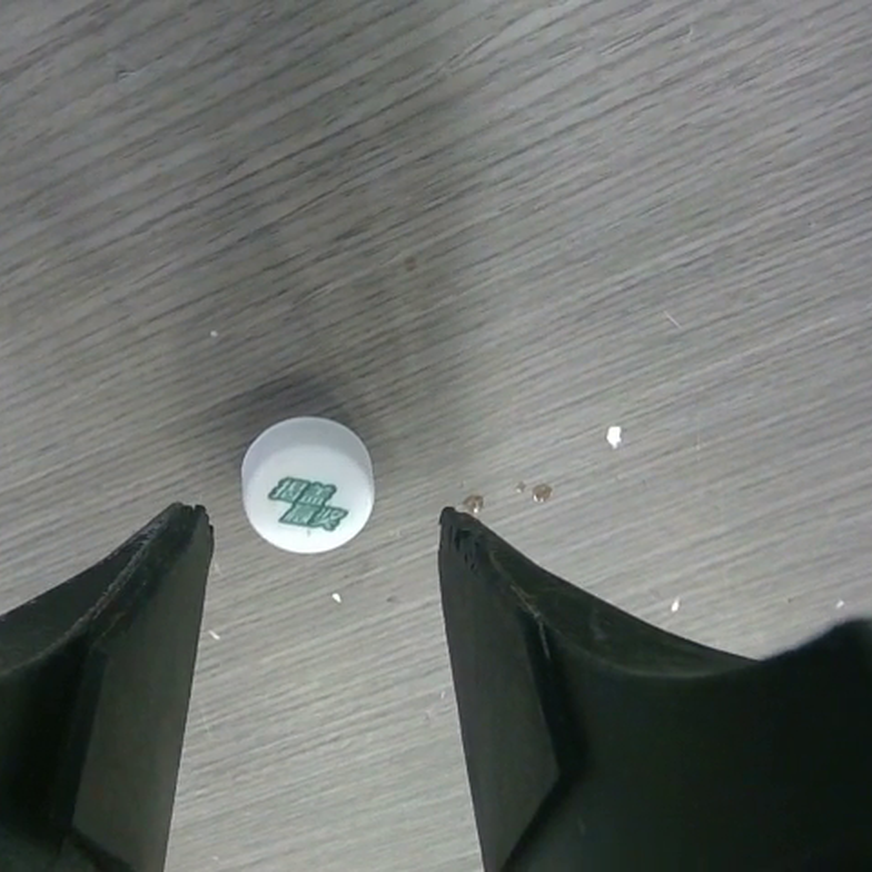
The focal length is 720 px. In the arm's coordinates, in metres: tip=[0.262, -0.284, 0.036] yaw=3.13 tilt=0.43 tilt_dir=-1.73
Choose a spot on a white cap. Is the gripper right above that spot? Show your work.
White cap: at (309, 489)
Going straight down, the gripper lands at: (319, 503)
Gap right in the picture ≈ -0.002 m
Gap up in the picture ≈ 0.003 m
Picture right, in the arm's axes = (cos(yaw), sin(yaw)) = (cos(3.13), sin(3.13)) = (-1.000, 0.012)
Picture up, in the arm's axes = (-sin(yaw), cos(yaw)) = (-0.012, -1.000)
Move = gap right * picture right + gap up * picture up = -0.002 * (-1.000, 0.012) + 0.003 * (-0.012, -1.000) = (0.002, -0.003) m
Target = tip + move = (0.262, -0.284) + (0.002, -0.003) = (0.264, -0.287) m
Length of the move = sqrt(0.002^2 + (-0.003)^2) = 0.004 m
Lined up (within 0.02 m)? 0.004 < 0.02, so yes
